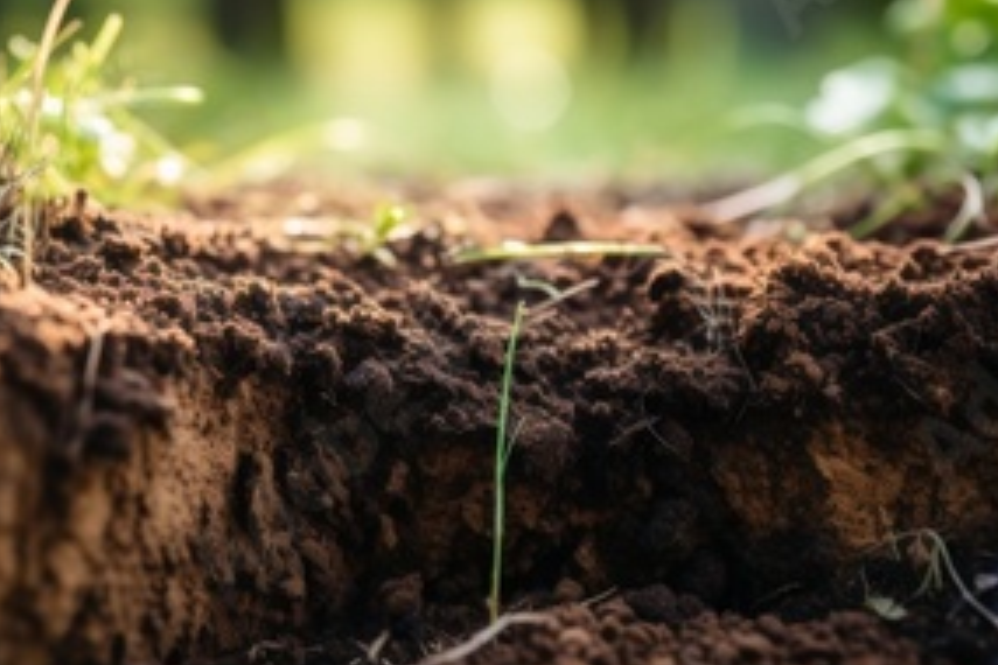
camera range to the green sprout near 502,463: 38.0 cm
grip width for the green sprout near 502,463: 0.3 cm
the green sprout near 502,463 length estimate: 6.9 cm
